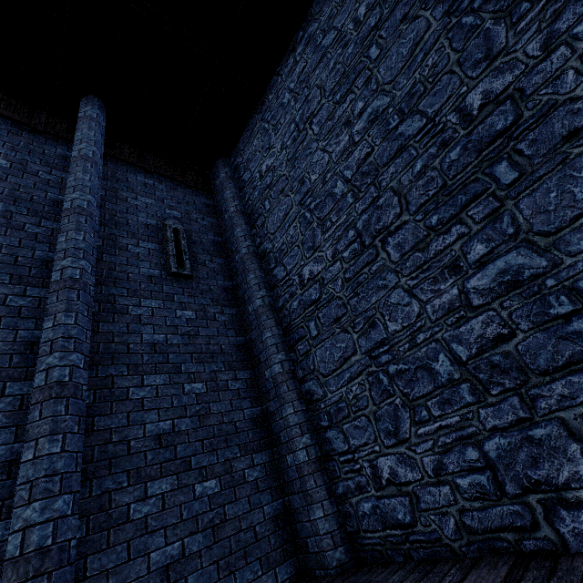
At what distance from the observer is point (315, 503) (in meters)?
4.39

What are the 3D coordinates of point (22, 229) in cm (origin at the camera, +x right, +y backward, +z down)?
(-452, -489, -105)

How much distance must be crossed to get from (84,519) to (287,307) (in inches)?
165

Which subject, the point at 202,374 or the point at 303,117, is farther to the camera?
the point at 303,117

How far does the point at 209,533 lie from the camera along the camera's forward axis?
399 centimetres

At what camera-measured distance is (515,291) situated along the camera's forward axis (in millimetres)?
3109

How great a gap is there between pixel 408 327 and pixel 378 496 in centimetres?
234

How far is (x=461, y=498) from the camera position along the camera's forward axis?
324cm

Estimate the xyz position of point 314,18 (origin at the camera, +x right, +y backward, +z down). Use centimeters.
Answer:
(52, -658, -616)

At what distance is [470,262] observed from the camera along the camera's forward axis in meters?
3.48

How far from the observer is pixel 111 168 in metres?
6.97

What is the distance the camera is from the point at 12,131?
591 centimetres

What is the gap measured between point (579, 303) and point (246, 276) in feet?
18.1

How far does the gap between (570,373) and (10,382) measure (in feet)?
20.5

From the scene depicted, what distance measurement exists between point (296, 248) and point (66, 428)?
4.50 m

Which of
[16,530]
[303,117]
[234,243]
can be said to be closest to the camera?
[16,530]

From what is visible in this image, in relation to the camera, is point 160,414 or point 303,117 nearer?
point 160,414

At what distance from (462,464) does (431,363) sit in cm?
111

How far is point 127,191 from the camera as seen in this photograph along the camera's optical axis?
6848mm

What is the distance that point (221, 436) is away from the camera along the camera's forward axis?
15.9 feet

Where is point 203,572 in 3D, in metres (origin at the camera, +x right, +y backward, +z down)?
(-1.12, -3.71, 3.58)

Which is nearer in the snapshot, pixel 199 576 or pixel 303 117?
pixel 199 576

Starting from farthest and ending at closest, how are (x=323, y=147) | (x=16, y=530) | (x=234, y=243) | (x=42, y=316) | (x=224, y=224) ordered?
1. (x=224, y=224)
2. (x=234, y=243)
3. (x=323, y=147)
4. (x=42, y=316)
5. (x=16, y=530)
